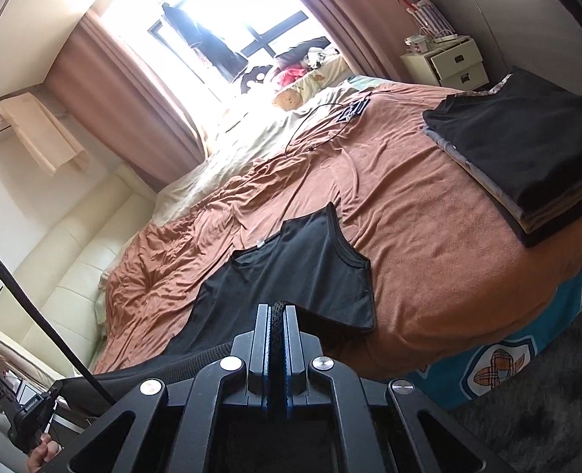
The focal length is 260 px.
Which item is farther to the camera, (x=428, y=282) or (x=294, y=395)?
(x=428, y=282)

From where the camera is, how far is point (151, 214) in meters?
1.717

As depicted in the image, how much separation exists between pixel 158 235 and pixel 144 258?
0.150m

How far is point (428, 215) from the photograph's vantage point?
13.20 inches

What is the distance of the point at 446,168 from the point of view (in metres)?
0.363

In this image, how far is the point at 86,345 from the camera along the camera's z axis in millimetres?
863

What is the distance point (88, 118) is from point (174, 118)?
737mm

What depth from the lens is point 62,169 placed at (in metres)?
1.193

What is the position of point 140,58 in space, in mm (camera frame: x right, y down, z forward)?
(-856, -1066, 1119)

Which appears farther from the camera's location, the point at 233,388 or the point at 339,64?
the point at 339,64

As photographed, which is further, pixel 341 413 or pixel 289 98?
pixel 289 98

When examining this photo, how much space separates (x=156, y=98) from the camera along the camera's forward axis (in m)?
1.235

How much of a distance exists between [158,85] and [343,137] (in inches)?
46.14

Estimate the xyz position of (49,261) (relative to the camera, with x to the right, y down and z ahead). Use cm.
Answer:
(-122.8, 10.7, 94.2)

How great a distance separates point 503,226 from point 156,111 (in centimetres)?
165.0

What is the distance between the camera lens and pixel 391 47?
4.143 ft

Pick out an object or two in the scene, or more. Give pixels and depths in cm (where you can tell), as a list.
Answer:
- cable (321,129)
- white nightstand (443,62): 108.6 cm

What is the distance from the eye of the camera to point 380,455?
0.044 metres
